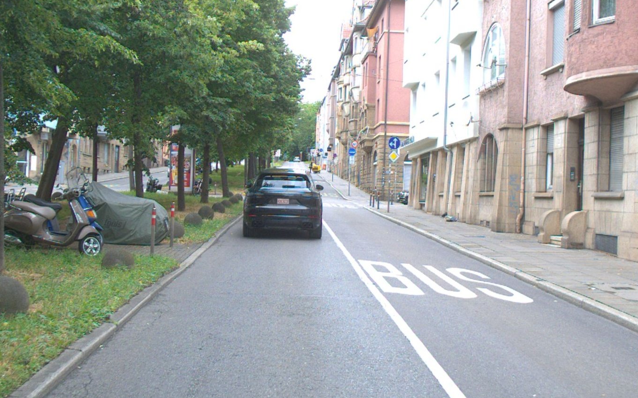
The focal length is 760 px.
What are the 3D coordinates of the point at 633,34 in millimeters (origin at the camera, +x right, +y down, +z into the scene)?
(6589, -3302, 15923)

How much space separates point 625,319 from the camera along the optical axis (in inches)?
373

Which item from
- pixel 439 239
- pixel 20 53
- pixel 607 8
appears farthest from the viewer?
pixel 439 239

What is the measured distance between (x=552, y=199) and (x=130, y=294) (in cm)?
1515

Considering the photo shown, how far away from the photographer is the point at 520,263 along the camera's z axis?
14824 millimetres

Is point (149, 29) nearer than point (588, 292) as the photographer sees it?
No

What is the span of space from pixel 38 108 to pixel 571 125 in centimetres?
1413

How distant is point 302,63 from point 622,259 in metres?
19.8

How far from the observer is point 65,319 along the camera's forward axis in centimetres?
718

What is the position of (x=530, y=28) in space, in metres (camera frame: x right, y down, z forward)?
(6.57, -5.06, 23.54)

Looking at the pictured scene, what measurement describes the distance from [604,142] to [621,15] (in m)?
3.07

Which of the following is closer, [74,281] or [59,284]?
[59,284]

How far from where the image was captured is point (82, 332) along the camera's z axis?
267 inches

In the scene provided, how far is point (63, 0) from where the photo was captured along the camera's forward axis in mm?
9823

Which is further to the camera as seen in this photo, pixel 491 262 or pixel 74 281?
pixel 491 262

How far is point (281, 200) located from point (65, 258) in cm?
719

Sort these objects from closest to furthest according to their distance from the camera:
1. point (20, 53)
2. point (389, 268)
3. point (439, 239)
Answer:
point (20, 53)
point (389, 268)
point (439, 239)

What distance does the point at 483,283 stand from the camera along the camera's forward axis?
1218 cm

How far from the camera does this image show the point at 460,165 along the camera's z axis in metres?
30.3

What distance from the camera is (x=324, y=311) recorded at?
8714 mm

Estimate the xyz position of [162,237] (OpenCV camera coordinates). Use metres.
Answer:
(-3.24, 0.76, 15.76)

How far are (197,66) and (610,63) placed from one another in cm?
885

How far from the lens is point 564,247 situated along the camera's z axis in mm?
18488
